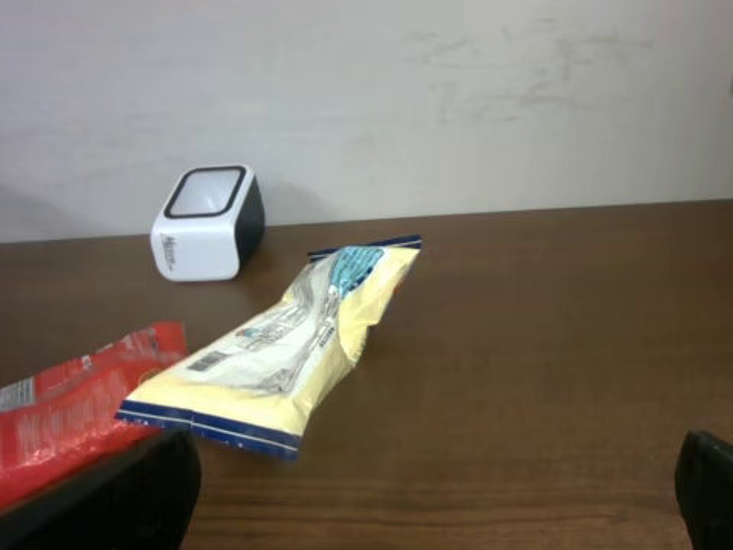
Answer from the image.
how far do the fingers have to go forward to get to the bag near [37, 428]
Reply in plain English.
Counting only the direction the gripper points, the bag near [37, 428] is ahead of the jaw tips by 0.162 m.
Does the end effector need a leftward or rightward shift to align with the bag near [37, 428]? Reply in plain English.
With the gripper as reference, the bag near [37, 428] sits to the left.
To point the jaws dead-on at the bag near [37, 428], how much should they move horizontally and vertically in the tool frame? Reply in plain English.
To center the bag near [37, 428] on the tool axis, the gripper moves 0.247 m to the left and 0.142 m down.
